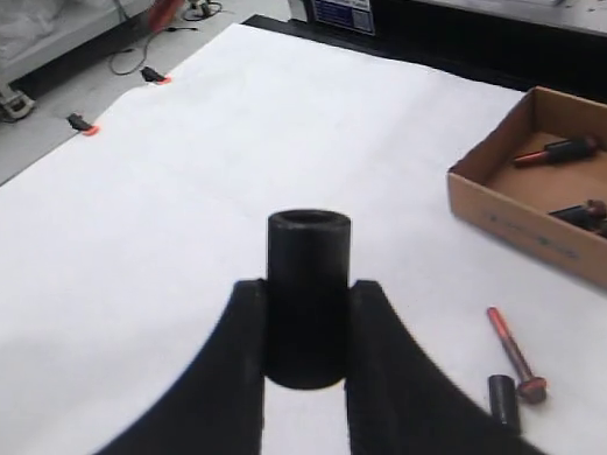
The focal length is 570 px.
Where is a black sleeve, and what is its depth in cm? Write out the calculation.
Pixel: (308, 245)
Edge pixels: (305, 390), (309, 209)
Size in pixels = √((309 - 305)² + (390 - 209)²) = 181 px
Actual size ≈ 3.4 cm
Depth = focal length × actual size / size in pixels = 570 × 3.4 / 181 = 10.7 cm
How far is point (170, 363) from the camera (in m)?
0.46
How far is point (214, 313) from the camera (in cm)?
48.0
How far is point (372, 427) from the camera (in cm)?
7.9
